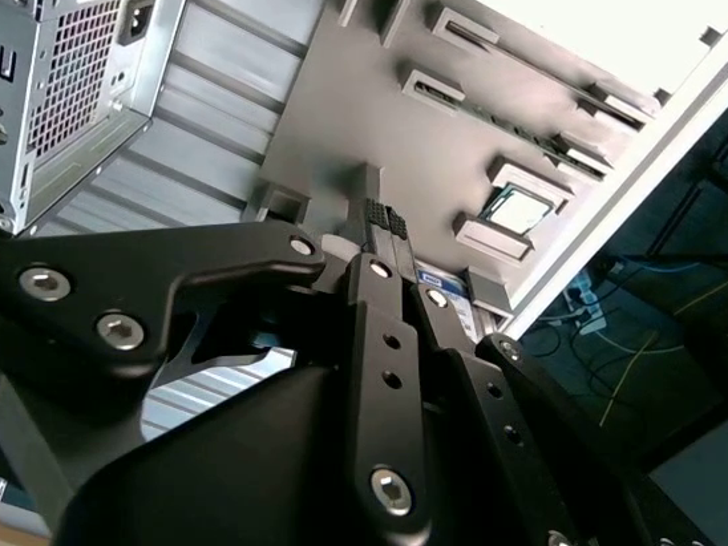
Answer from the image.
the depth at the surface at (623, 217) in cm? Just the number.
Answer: 39
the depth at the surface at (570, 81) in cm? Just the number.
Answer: 33
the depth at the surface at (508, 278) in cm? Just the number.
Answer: 41
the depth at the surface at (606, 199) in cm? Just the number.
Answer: 38
